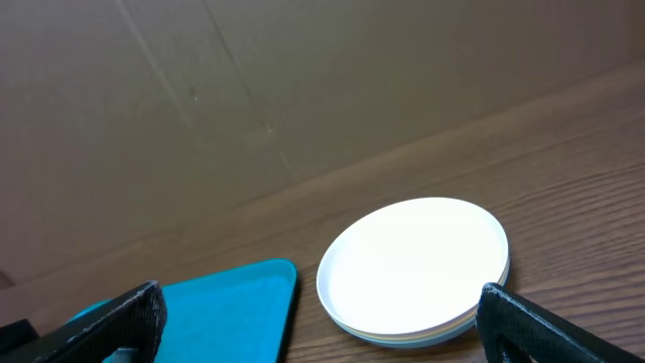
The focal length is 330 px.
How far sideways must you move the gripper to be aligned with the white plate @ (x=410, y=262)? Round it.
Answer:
9 cm right
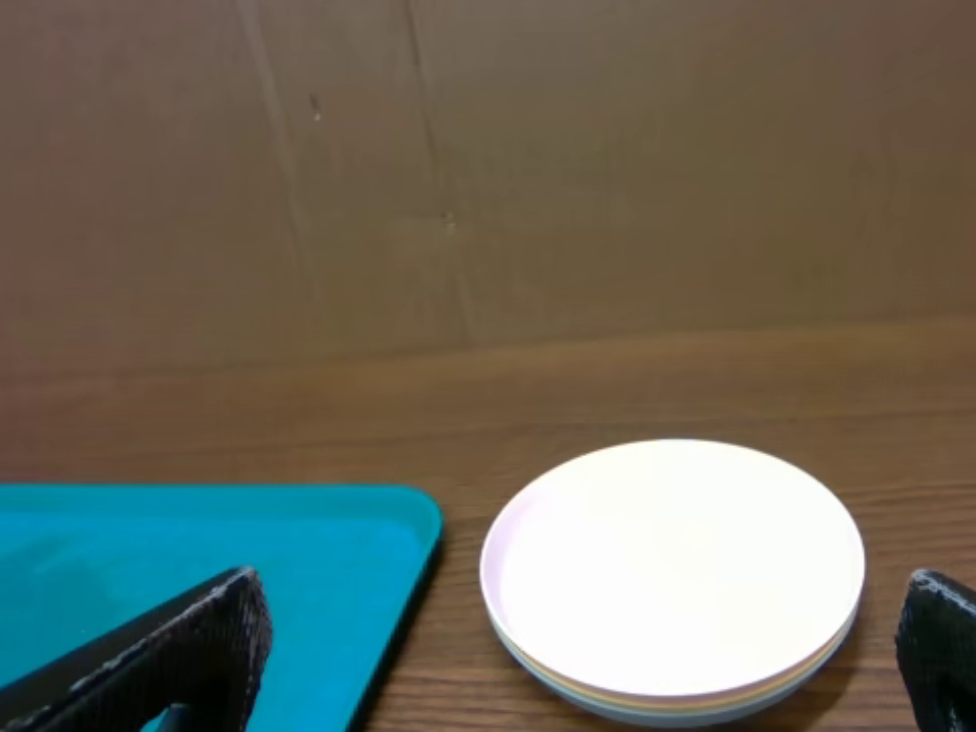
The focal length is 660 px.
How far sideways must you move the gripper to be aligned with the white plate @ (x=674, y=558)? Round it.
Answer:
5 cm right
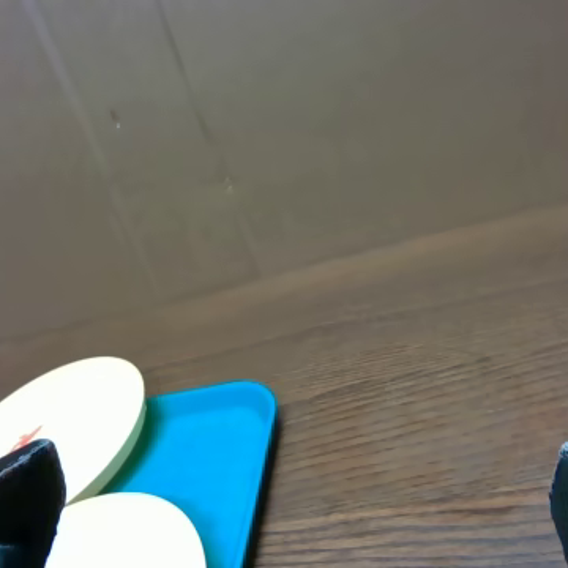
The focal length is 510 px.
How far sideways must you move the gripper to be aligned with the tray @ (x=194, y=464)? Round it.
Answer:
8 cm left
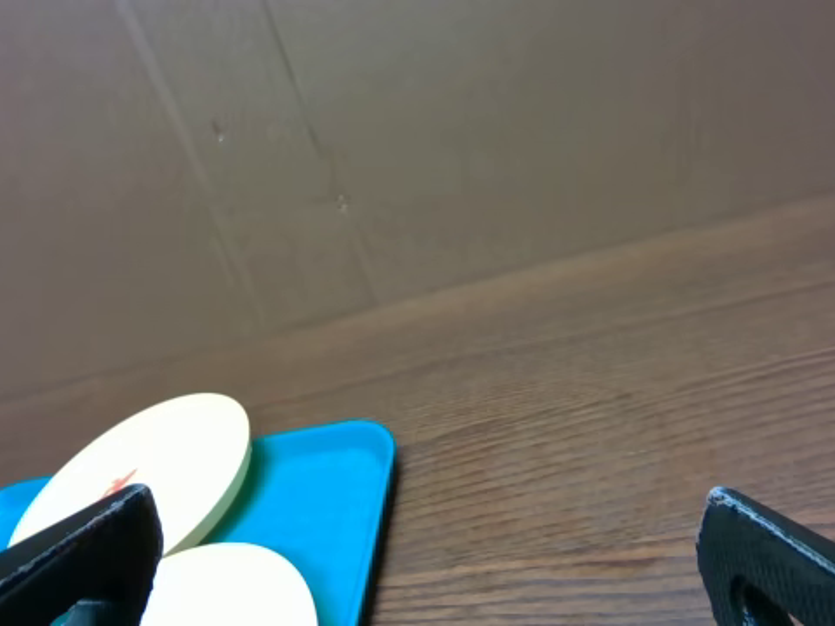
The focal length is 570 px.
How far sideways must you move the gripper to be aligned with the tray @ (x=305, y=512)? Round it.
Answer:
8 cm left
